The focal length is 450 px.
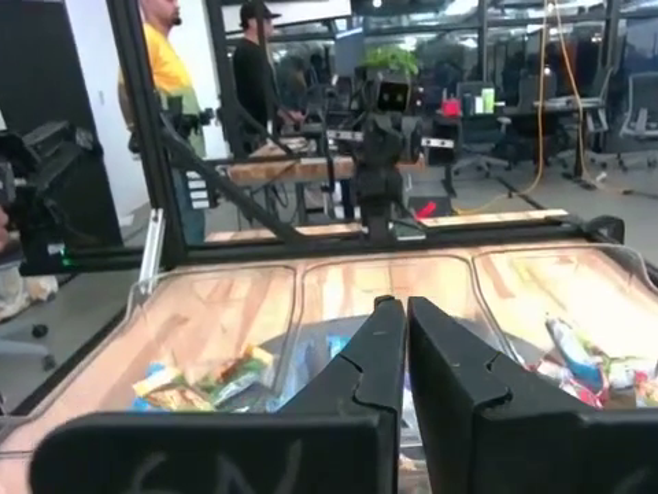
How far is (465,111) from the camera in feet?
13.95

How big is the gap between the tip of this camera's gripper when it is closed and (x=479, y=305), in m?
0.50

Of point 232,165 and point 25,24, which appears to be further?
point 25,24

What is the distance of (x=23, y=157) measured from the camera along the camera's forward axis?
75.9cm

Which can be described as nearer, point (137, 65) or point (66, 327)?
point (137, 65)

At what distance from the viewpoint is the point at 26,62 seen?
300.3 cm

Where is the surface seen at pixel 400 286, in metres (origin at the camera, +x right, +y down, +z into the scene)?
(0.107, 0.057, 0.654)

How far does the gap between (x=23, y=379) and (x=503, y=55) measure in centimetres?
471.5

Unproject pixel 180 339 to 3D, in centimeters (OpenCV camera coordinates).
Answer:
(-18.3, 11.5, 57.4)

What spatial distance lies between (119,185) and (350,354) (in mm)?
4189

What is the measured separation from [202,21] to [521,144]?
345.2 cm

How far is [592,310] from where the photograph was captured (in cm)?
52.5

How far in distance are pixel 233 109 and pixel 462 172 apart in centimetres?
357.7

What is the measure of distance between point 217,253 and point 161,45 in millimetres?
1958

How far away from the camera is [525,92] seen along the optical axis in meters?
4.43

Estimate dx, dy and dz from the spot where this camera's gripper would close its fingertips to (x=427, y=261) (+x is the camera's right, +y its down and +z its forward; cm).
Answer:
(14.3, 0.6, 62.7)

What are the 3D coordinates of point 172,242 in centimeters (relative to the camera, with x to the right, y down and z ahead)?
(-27.1, -0.9, 80.5)

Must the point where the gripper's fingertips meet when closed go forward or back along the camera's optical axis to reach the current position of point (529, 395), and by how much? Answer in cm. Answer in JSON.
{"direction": "back", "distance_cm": 4.8}

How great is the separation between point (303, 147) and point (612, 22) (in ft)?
13.71

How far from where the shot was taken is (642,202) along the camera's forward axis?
3663 mm

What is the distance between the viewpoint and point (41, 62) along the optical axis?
3062mm

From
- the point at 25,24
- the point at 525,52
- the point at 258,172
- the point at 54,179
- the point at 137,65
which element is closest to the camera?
the point at 137,65

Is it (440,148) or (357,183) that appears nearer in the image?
(440,148)

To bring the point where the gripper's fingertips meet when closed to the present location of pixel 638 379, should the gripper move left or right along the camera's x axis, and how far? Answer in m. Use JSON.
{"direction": "right", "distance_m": 0.246}

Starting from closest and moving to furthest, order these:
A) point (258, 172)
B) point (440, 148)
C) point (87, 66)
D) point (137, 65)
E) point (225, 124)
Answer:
1. point (440, 148)
2. point (137, 65)
3. point (258, 172)
4. point (225, 124)
5. point (87, 66)

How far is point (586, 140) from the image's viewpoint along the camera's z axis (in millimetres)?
4826

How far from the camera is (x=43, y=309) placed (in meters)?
2.81
